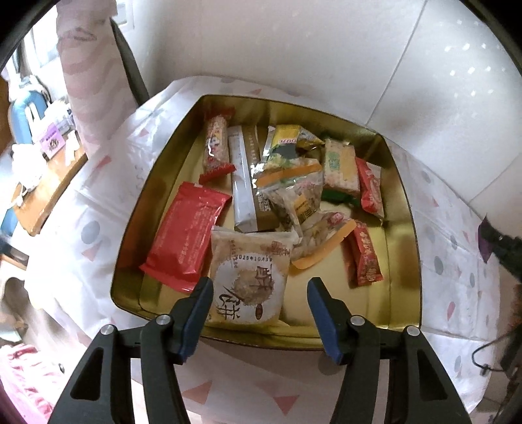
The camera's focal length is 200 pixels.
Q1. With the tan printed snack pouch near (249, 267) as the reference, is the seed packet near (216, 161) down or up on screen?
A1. Up

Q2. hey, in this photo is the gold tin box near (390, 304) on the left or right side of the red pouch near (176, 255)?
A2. Right

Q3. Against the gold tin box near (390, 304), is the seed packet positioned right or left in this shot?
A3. Left

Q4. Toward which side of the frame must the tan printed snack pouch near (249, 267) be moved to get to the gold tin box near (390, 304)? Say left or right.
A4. Right

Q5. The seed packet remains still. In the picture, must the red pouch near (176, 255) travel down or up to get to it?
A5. Up

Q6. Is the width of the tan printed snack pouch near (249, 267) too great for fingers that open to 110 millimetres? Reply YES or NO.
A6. NO

